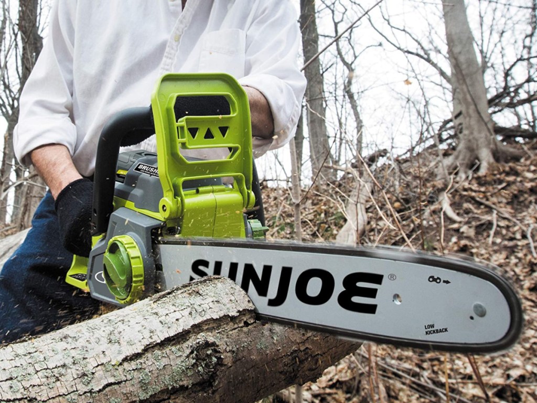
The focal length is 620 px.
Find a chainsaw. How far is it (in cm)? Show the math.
Position in the image: (230, 241)
Edges: (98, 163), (511, 344)
Size in the image = √((511 - 98)² + (344 - 163)²) = 451 px
True size ≈ 50.3 cm
Distance from the camera = focal length · true size / size in the image = 620 · 50.3 / 451 = 69.1 cm
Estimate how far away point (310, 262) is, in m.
0.63
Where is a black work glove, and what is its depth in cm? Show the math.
Position in the image: (75, 216)
Edges: (75, 254), (76, 180)
Size in the image = √((76 - 75)² + (254 - 180)²) = 74 px
True size ≈ 9.6 cm
Distance from the camera = focal length · true size / size in the image = 620 · 9.6 / 74 = 80.4 cm
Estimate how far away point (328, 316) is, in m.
0.63
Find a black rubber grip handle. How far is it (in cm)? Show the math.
Position in the image: (107, 158)
Edges: (91, 232), (134, 108)
Size in the image = √((134 - 91)² + (232 - 108)²) = 131 px
True size ≈ 15.9 cm
Distance from the camera = focal length · true size / size in the image = 620 · 15.9 / 131 = 75.3 cm
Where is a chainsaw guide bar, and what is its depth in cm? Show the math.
Position in the image: (360, 290)
Edges: (159, 252), (521, 319)
Size in the image = √((521 - 159)² + (319 - 252)²) = 368 px
True size ≈ 36.1 cm
Distance from the camera = focal length · true size / size in the image = 620 · 36.1 / 368 = 60.8 cm
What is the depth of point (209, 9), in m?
0.99
